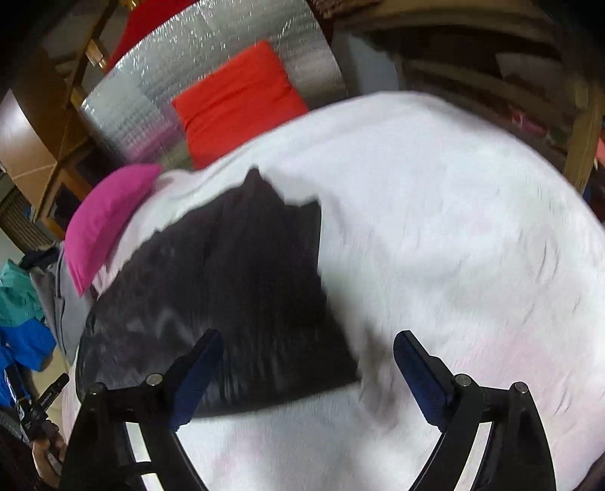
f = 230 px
Query: Using depth, how far is pixel 480,124 from pixel 131,149?
Result: It comes to 123.6 cm.
Query: Using depth, how far is pixel 382,367 from pixel 438,99?
Result: It comes to 55.1 cm.
Query: Using depth, how far is pixel 219,95 from pixel 442,112?
Result: It comes to 70.0 cm.
Query: From where the camera stands, is pixel 438,99 or pixel 131,149 closer?
Result: Pixel 438,99, it seems.
Query: Which one's further back, pixel 219,95 or pixel 480,124?
Result: Pixel 219,95, I'd say.
